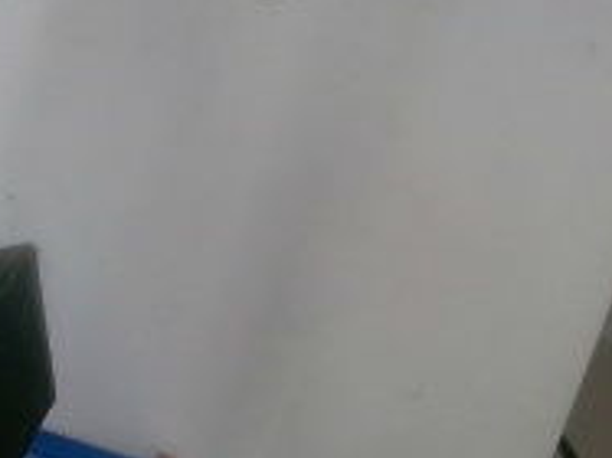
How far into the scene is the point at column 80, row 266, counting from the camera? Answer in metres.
Approximately 0.274 metres
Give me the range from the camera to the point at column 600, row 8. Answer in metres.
Approximately 0.263 metres
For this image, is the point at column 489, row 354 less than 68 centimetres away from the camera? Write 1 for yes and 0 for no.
1
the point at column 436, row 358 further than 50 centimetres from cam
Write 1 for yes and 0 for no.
0
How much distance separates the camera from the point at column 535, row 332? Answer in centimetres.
Approximately 27.4 centimetres
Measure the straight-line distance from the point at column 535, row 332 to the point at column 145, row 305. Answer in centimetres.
Approximately 15.1 centimetres
